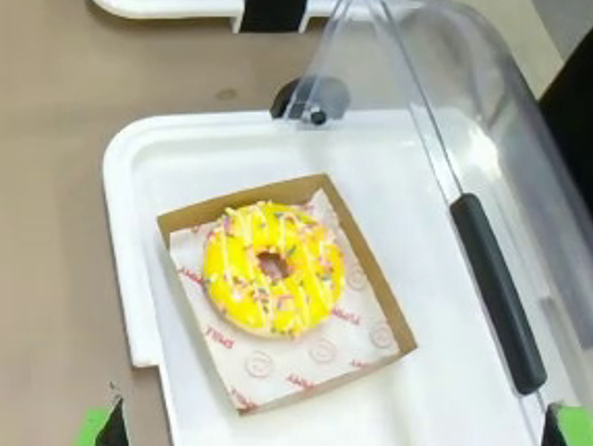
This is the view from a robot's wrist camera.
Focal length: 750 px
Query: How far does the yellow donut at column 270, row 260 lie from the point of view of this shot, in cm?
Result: Approx. 48.5 cm
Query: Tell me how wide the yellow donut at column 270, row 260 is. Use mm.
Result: Approx. 92 mm
